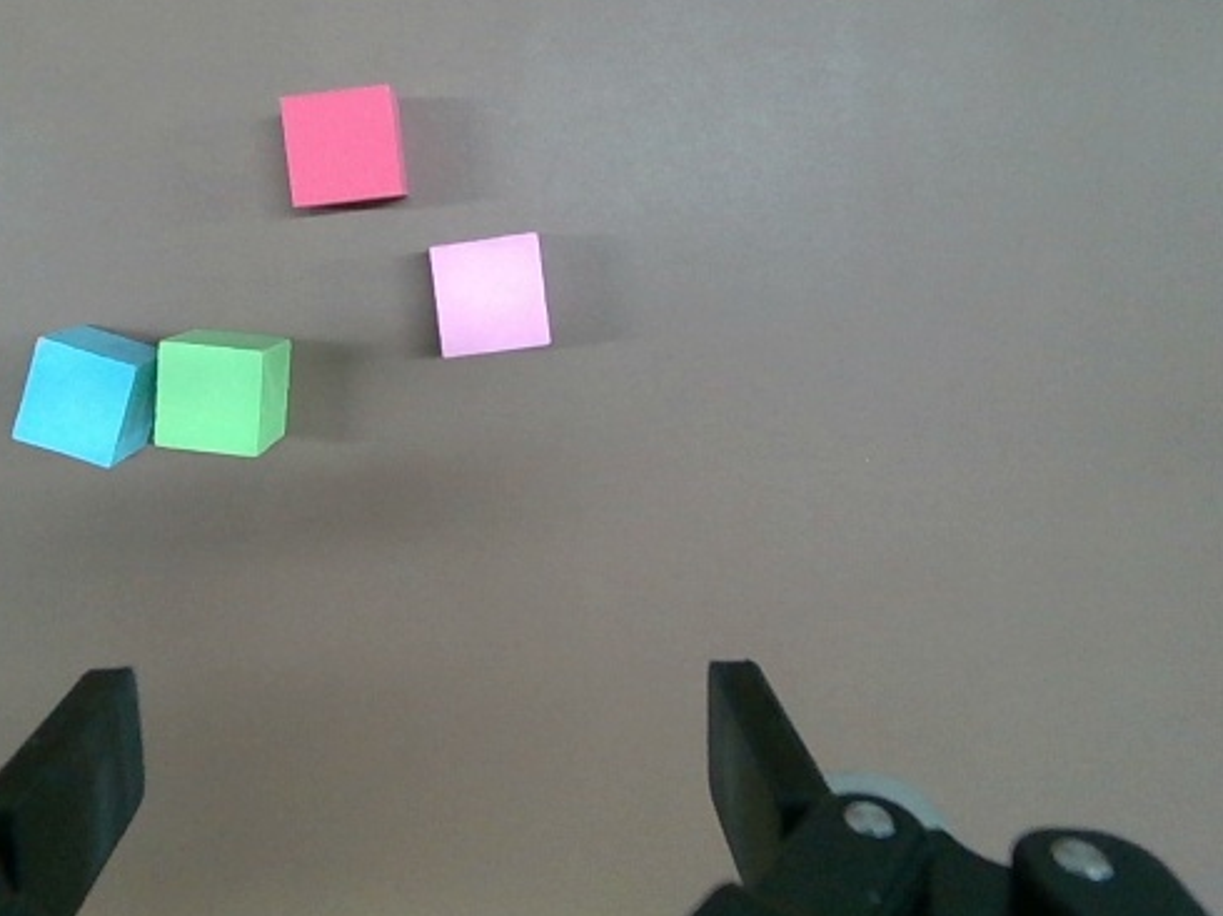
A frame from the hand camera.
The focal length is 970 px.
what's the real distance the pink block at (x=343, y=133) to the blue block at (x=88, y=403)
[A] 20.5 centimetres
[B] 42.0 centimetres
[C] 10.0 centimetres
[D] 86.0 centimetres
[A]
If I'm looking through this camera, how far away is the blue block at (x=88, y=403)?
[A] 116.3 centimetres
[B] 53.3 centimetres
[B]
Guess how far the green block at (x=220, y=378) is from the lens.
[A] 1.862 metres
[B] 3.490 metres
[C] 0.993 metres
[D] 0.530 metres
[D]
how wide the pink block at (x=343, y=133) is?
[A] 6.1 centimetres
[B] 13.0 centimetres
[A]
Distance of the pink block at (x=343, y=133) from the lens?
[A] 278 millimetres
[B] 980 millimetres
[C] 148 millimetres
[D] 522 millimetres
[D]
